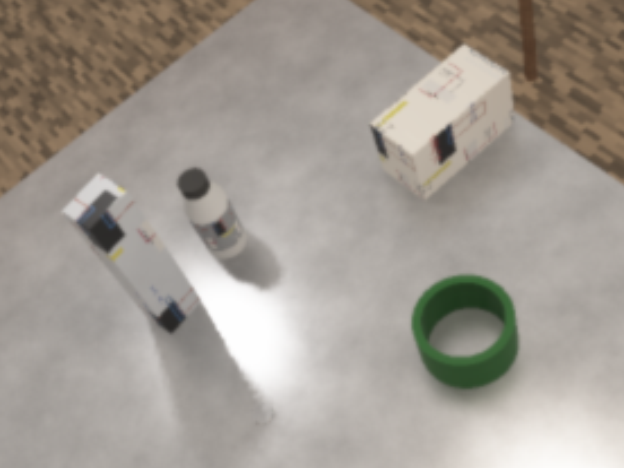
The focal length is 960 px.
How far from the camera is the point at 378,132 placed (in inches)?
38.12

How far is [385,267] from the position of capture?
96.2 cm

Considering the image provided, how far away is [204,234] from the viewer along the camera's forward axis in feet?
3.229

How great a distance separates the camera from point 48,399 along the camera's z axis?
3.200ft

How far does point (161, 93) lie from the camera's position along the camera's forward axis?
3.887 ft

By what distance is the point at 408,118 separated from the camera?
3.161 ft

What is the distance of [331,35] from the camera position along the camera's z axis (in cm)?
116.7
